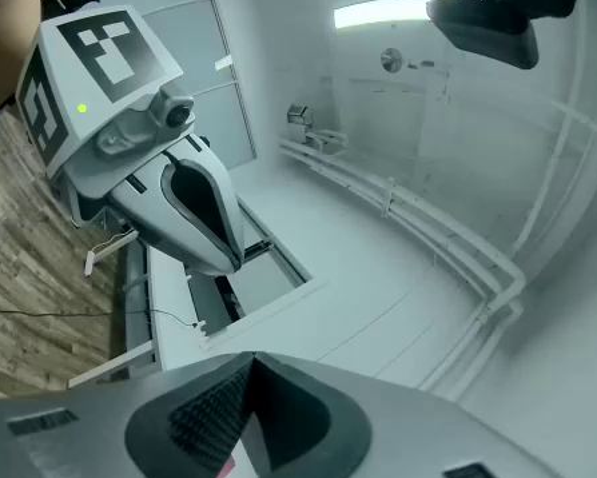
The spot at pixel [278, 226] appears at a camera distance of 2.13 metres.
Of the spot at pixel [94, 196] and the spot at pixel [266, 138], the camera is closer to the spot at pixel [94, 196].
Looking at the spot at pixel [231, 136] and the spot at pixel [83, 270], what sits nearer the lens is the spot at pixel [83, 270].
